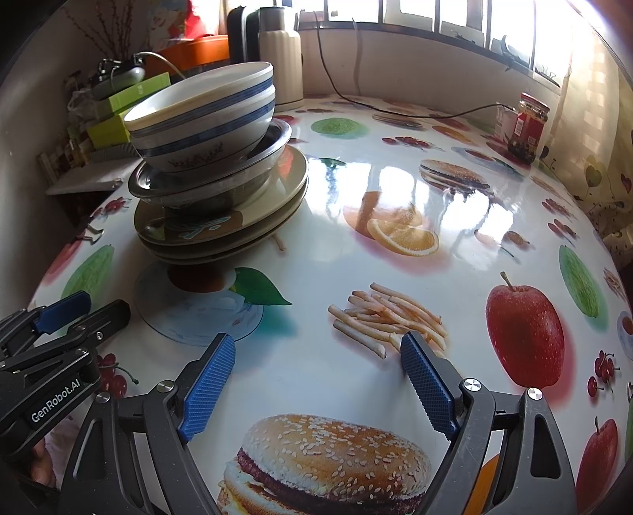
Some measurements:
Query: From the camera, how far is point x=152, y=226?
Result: approx. 0.141 m
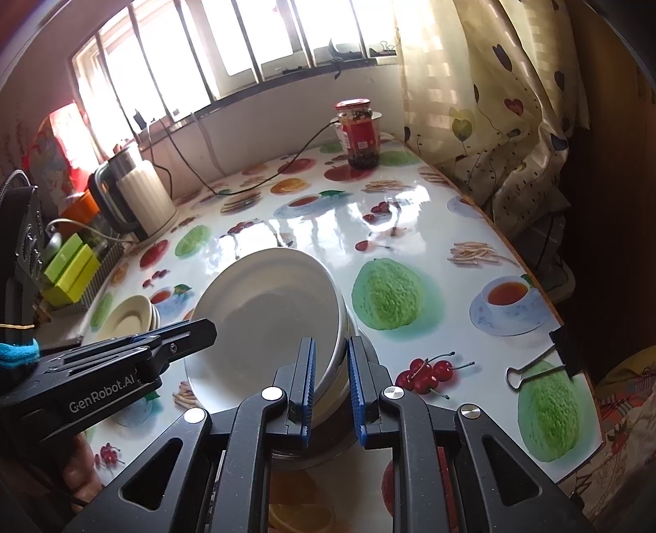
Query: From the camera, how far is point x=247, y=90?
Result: approx. 0.493 m
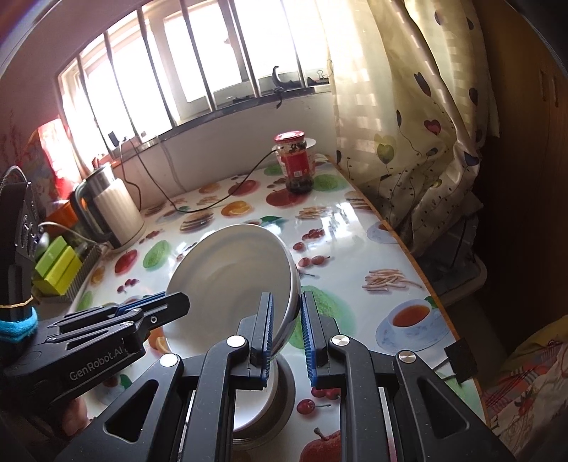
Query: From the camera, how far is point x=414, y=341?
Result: approx. 0.197 m
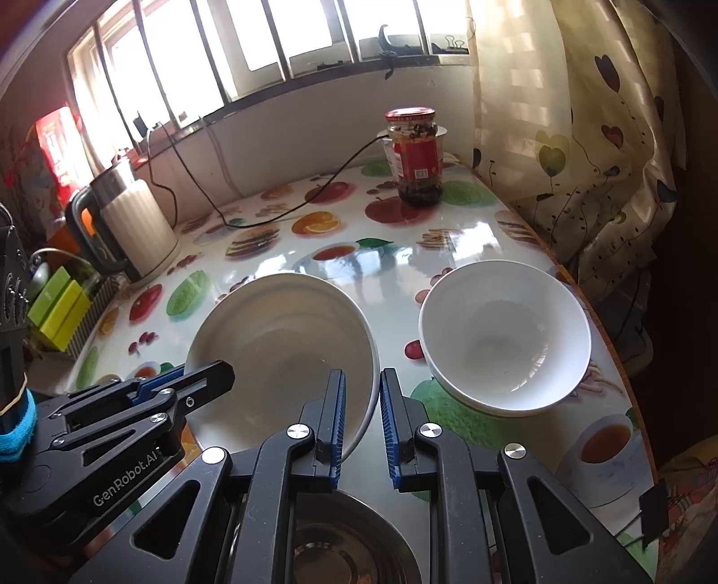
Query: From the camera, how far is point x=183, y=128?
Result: approx. 0.429 m
